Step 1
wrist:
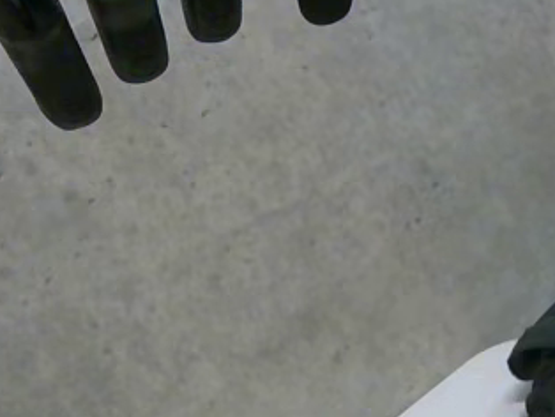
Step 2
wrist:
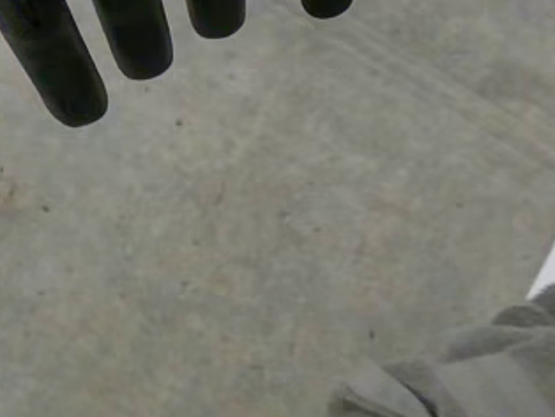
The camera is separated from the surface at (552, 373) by 32.1 cm.
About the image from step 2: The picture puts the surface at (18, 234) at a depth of 55.9 cm.
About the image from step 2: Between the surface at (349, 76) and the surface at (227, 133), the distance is 11.0 cm.
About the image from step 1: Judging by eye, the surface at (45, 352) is 68.0 cm from the camera.
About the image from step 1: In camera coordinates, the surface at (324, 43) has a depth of 100.1 cm.
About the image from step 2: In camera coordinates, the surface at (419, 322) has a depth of 56.2 cm.
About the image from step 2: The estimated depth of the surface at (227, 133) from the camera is 57.0 cm.
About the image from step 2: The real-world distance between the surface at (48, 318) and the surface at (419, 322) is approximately 29.6 cm.
